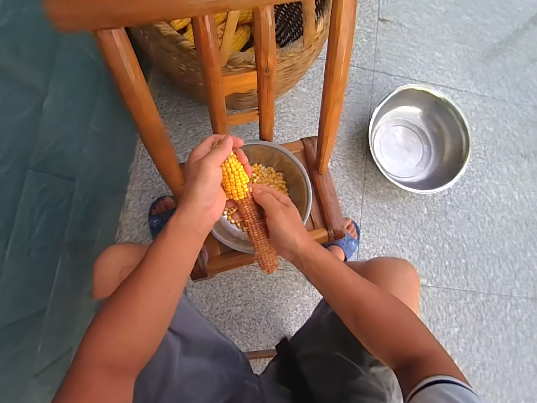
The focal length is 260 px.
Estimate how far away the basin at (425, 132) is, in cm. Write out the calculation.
Opposite edges: (418, 84), (418, 193)
Actual span ≈ 39.6 cm
Span in the image = 193 - 84 = 109 px
Distance from the camera = focal length · actual span / span in the image = 260 · 39.6 / 109 = 94.5 cm
